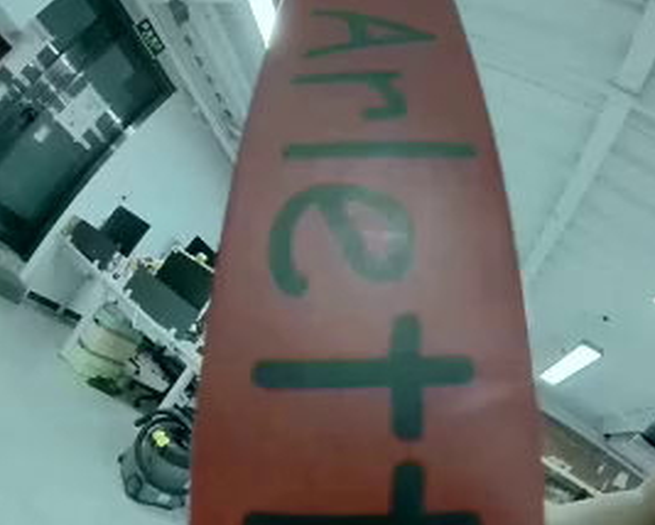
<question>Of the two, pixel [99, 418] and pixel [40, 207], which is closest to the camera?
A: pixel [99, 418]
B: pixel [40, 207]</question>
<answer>A</answer>
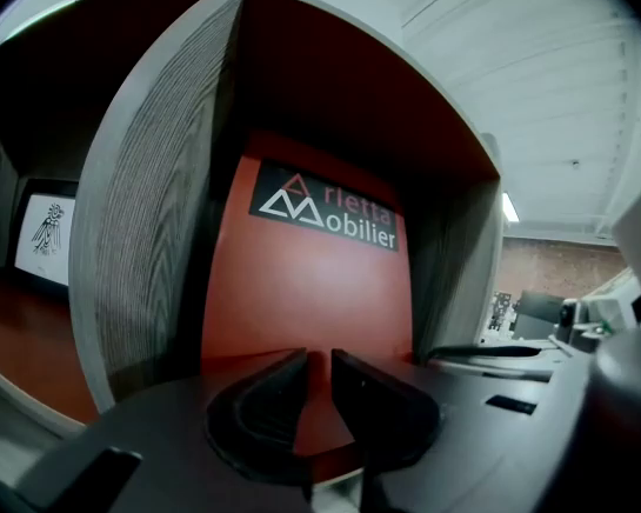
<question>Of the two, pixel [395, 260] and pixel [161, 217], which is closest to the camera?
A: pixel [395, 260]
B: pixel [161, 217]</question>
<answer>B</answer>
